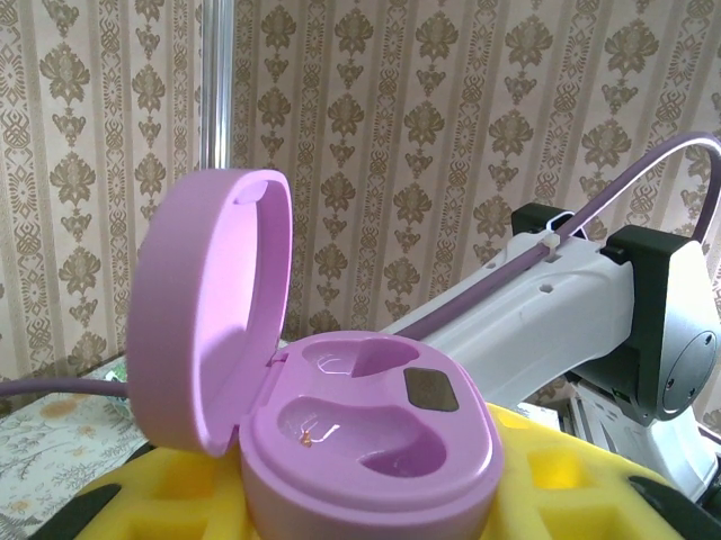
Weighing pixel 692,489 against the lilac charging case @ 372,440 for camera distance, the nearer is the lilac charging case @ 372,440.
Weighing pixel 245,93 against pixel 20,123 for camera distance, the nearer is pixel 20,123.
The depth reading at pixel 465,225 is 30 inches.
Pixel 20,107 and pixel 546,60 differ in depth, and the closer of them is pixel 20,107.
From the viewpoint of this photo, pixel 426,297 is 32 inches away.
